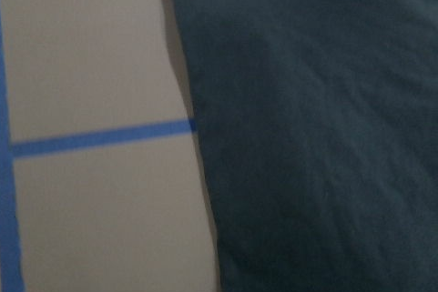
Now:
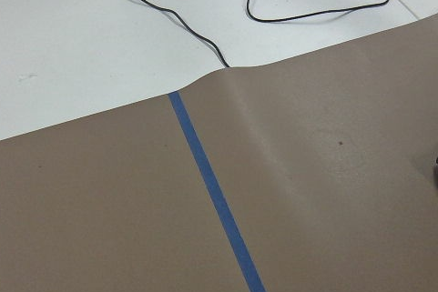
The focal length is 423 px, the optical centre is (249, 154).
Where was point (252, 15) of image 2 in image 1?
out of view
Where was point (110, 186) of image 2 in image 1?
out of view
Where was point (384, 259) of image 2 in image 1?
out of view
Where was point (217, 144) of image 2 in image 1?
out of view
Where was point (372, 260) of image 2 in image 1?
out of view
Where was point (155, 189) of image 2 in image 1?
out of view
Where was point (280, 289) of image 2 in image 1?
out of view
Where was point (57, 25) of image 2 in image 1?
out of view
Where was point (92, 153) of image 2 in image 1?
out of view
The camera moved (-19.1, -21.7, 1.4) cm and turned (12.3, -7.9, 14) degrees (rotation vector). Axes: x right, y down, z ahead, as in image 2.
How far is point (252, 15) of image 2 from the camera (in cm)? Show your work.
Same point in image 1: out of view, so can't triangulate
Estimated depth ≈ 64.7 cm
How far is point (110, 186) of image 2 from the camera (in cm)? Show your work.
Same point in image 1: out of view, so can't triangulate
Estimated depth ≈ 35.0 cm
